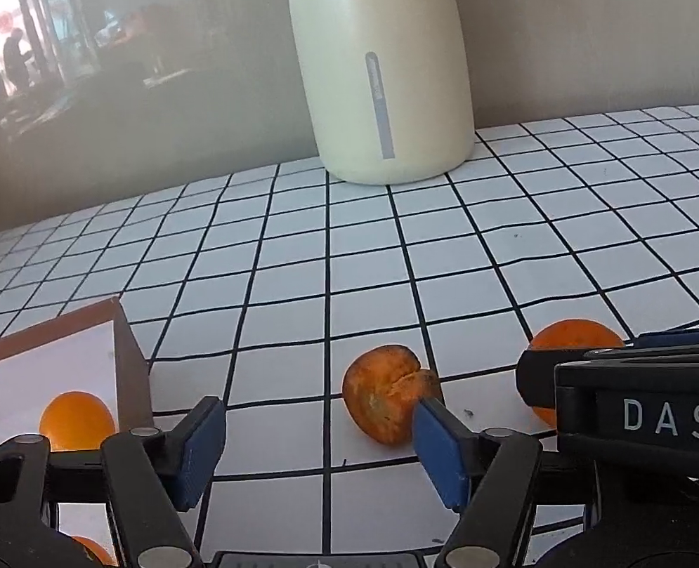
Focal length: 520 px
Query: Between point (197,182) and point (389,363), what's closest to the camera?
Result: Point (389,363) is the nearer one.
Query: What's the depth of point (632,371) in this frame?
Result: Somewhere near 8.0 cm.
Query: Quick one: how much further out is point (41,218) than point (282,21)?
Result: That's about 9.5 cm.
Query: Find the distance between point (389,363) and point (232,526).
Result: That's roughly 8.3 cm.
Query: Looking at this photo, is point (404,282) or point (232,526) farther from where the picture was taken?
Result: It would be point (404,282).
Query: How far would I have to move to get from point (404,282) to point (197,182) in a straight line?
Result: About 28.6 cm, straight-line.
